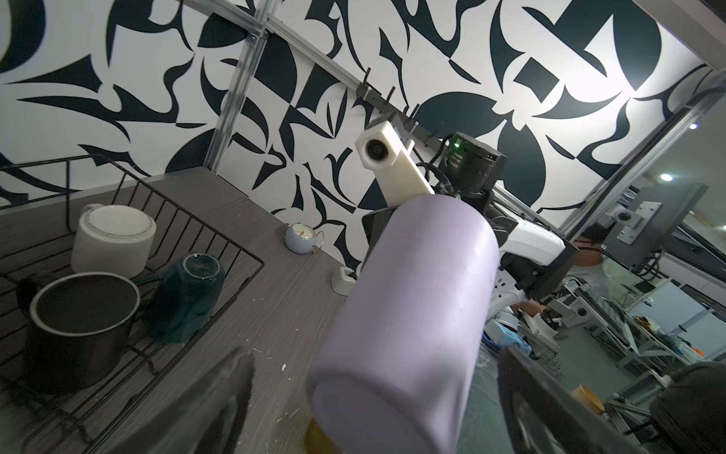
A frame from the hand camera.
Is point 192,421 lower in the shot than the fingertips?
Yes.
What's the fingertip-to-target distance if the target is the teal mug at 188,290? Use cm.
35.3 centimetres, roughly.
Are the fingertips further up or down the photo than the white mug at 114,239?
In the photo, the fingertips appear further down.
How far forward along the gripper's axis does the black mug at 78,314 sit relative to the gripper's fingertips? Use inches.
The black mug at 78,314: 5.2 inches.
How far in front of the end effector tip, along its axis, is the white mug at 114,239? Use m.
0.248 metres in the pointing direction.
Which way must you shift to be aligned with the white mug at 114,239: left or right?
Looks like left.
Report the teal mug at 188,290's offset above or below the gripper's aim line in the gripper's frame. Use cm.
The gripper should go 14.8 centimetres down.
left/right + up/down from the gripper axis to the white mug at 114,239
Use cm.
It's 36.1 centimetres left and 9.8 centimetres down.
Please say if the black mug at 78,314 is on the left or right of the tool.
Left!
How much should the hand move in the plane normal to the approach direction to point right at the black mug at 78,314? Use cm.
It's 29.9 centimetres left and 11.2 centimetres down.
